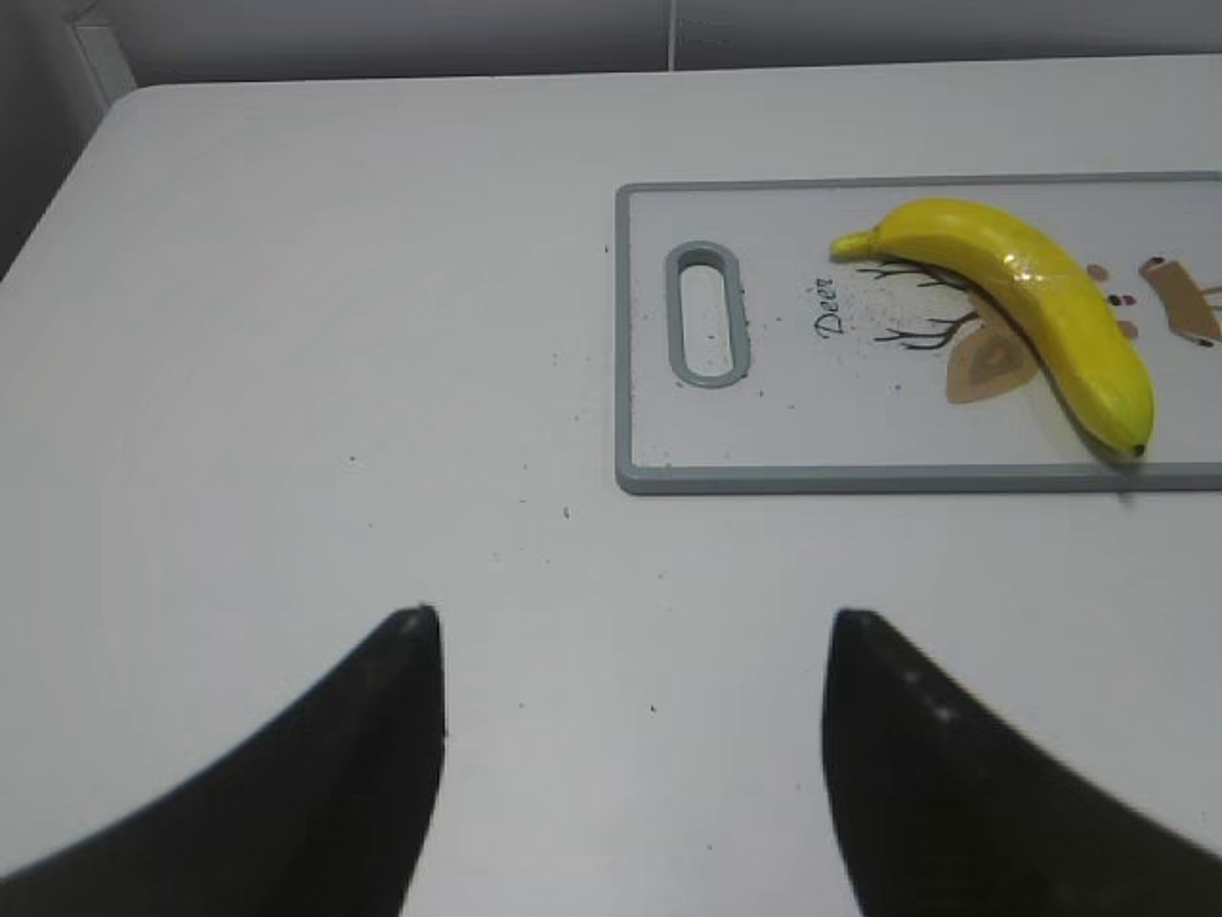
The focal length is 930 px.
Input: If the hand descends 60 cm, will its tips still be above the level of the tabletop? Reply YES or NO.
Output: NO
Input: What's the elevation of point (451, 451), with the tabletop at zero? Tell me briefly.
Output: It's 0 cm up.
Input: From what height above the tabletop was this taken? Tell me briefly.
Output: It's 34 cm up.
